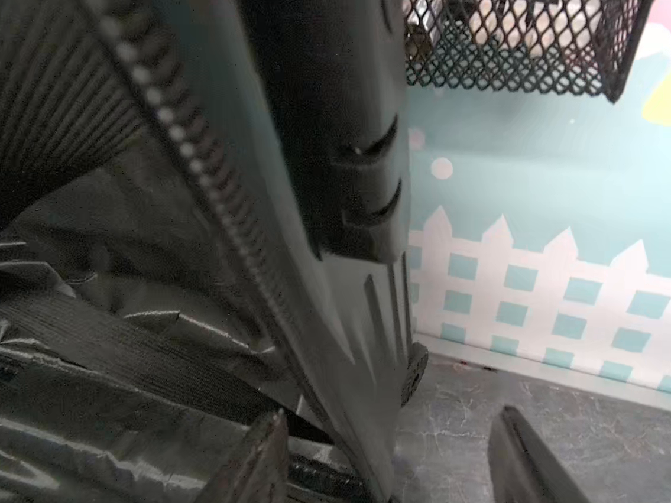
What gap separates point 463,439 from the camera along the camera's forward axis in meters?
0.384

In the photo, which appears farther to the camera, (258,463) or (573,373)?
(573,373)

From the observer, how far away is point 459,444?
0.382 m

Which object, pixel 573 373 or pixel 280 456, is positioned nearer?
pixel 280 456

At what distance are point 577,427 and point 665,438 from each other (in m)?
0.082

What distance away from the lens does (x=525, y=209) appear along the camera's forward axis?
35.3cm

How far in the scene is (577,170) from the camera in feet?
1.023

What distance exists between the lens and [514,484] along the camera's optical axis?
7.3cm

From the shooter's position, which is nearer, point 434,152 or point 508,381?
point 434,152

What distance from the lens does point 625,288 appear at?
1.164 feet

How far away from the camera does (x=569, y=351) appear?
423 millimetres

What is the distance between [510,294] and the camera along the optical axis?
1.360 feet

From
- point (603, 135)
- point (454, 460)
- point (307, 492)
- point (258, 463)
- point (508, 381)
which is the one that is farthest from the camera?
point (508, 381)

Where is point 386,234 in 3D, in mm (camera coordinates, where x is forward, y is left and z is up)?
(86, -12, 4)

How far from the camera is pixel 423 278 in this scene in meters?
0.450

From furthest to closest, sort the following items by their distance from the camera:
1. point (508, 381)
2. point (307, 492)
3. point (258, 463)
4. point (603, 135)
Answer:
point (508, 381), point (603, 135), point (307, 492), point (258, 463)

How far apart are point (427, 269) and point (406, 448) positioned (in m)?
0.169

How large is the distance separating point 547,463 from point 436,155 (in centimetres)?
32.4

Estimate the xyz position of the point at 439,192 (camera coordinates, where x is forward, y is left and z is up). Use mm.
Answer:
(385, -106, 56)

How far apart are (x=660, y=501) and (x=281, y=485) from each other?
0.407 meters

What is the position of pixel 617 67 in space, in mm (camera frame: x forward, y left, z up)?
(123, -100, 61)

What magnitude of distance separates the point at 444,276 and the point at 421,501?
0.656 feet
